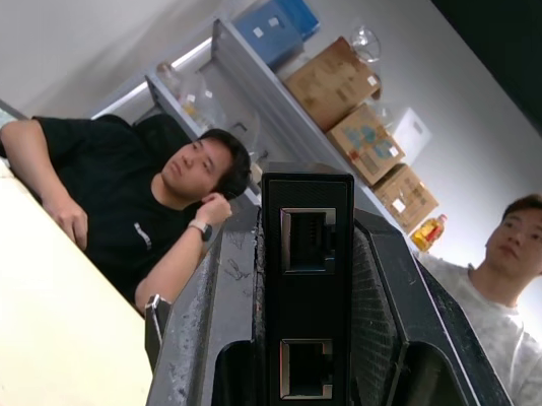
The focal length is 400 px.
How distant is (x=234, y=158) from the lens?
3.650ft

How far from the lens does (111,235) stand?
94.6 cm

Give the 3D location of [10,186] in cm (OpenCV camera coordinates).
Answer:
(-37.1, -2.4, 55.5)

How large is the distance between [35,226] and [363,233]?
1.834 feet

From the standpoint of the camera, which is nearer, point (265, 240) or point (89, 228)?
point (265, 240)

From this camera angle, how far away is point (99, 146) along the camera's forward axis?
1017 mm

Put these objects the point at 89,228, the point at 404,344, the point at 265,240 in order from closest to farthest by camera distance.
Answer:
1. the point at 404,344
2. the point at 265,240
3. the point at 89,228

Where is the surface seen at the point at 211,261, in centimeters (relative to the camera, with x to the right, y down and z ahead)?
(-1.1, 1.1, 7.5)

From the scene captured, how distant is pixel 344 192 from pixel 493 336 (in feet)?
3.730

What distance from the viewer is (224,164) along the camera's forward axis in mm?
1087

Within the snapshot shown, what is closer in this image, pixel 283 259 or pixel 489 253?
pixel 283 259

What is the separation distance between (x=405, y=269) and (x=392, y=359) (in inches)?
0.63

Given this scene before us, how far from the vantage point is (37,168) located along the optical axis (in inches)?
32.53

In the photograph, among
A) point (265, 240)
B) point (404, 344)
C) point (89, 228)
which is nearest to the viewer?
point (404, 344)

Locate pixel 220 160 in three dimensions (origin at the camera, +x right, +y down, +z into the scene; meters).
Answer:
(-0.136, -0.115, 1.080)

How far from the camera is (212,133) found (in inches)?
43.85

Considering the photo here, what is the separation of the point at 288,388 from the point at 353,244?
0.032m

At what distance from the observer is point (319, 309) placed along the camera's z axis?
0.271 ft

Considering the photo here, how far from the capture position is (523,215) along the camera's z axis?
1.051 metres

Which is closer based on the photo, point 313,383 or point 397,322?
point 397,322

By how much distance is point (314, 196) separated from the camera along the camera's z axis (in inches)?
3.25
